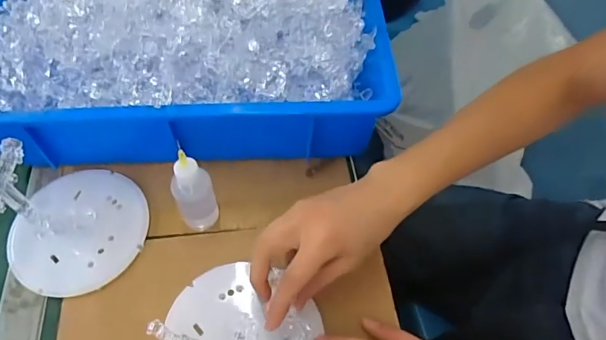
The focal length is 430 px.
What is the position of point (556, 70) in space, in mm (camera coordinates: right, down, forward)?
(208, -82, 380)

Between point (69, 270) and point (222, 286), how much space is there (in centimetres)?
14.0

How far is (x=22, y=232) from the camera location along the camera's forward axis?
1.251ft

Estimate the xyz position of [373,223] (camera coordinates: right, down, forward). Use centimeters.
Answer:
(5.3, 4.1, 33.8)

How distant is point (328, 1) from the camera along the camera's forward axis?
0.395 m

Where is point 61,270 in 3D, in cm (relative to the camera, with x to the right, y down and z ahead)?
(-21.8, 9.0, 36.9)

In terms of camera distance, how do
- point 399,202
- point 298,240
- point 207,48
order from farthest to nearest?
1. point 207,48
2. point 399,202
3. point 298,240

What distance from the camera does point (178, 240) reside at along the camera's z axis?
397 mm

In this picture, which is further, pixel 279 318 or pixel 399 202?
pixel 399 202

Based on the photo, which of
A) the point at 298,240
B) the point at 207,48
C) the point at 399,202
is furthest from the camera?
the point at 207,48

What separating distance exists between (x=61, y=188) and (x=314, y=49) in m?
0.284

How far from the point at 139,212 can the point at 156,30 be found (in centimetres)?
17.1

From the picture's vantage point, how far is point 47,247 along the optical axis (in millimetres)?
379

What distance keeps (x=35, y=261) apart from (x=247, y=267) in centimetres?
19.4

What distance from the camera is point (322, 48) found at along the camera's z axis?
41.0 cm

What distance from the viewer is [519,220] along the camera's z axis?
0.534 m

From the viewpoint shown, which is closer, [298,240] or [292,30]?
[298,240]

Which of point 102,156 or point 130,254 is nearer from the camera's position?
point 130,254

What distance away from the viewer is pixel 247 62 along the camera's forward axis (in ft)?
1.237

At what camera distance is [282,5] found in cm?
39.2

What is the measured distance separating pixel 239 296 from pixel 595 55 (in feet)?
1.138

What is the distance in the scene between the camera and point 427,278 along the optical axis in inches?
21.88

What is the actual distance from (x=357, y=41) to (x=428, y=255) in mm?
280
